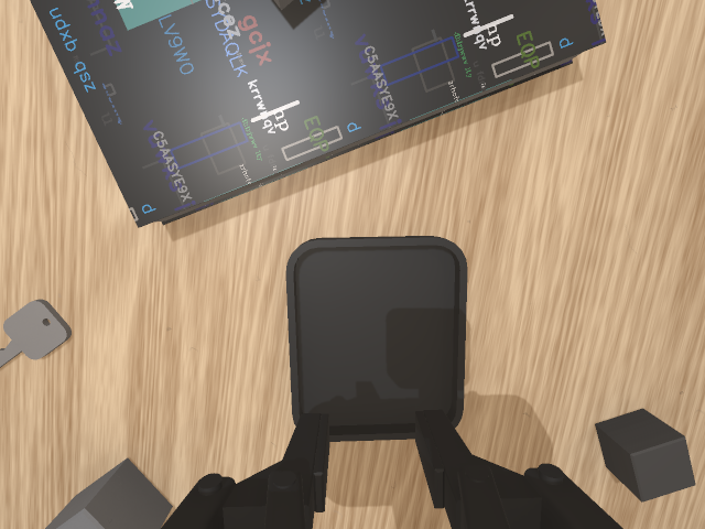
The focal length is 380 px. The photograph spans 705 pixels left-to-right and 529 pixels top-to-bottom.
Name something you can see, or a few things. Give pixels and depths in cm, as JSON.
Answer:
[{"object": "key", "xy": [34, 332], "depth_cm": 19.8}, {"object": "tray", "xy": [377, 333], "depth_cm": 20.4}, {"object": "block", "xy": [116, 503], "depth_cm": 19.1}]

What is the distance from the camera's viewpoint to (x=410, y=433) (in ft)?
0.667

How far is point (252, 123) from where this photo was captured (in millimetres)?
165

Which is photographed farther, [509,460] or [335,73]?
[509,460]

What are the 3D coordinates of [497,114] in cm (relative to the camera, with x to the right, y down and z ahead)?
(7.3, -7.5, 19.1)

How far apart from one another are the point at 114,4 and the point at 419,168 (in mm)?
149

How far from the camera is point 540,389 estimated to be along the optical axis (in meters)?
0.215

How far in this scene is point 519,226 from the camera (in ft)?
0.657

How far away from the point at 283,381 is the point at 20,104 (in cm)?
18.9

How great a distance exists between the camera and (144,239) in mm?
196

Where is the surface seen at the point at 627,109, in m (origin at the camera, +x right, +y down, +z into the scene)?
(0.139, -0.078, 0.193)

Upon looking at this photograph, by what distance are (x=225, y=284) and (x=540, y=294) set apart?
6.64 inches

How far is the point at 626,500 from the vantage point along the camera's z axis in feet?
0.744

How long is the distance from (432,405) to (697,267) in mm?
162

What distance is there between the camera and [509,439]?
219 millimetres

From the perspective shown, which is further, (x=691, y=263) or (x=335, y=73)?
(x=691, y=263)

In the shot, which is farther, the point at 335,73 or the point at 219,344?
the point at 219,344

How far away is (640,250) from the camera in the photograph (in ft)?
0.670
